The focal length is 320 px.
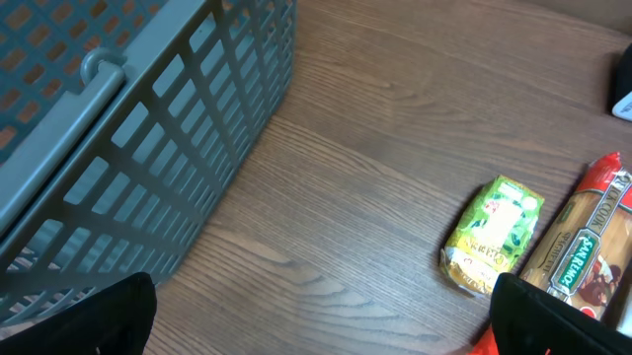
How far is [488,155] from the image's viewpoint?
1.392 feet

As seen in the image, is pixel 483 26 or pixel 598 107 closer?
pixel 598 107

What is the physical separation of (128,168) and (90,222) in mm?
37

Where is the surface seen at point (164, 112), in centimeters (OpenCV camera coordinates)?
(-9.9, -4.2, 20.7)

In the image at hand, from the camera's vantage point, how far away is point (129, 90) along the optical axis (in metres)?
0.147

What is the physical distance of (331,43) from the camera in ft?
1.609

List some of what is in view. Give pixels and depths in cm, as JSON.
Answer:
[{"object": "pasta packet", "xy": [583, 257], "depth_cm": 33.2}]

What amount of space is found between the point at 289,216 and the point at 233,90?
17.4 centimetres

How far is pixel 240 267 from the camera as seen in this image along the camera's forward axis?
37.4 centimetres

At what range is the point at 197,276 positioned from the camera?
0.371 metres

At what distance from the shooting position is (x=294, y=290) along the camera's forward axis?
36.5 cm

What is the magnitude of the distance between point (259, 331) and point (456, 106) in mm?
389

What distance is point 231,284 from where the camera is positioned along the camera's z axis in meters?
0.368

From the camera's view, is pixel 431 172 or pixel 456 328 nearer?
pixel 456 328

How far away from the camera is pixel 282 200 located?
40.2cm

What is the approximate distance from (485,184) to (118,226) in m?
0.401

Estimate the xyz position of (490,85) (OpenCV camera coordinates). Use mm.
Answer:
(252, -135, 463)

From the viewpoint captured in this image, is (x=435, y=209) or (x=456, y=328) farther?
(x=435, y=209)
